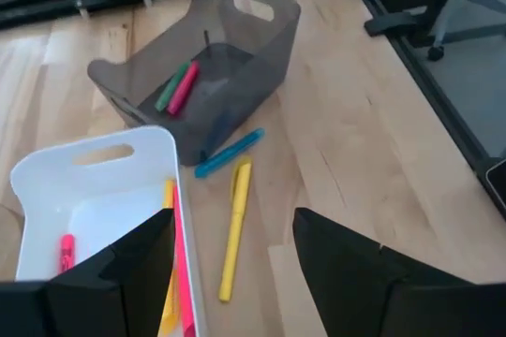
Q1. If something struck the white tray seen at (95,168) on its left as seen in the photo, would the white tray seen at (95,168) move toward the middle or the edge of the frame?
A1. the middle

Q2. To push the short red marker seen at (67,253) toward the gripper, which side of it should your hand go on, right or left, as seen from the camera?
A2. left

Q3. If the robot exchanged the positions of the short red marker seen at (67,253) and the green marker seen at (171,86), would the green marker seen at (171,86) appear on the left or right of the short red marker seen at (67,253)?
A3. left

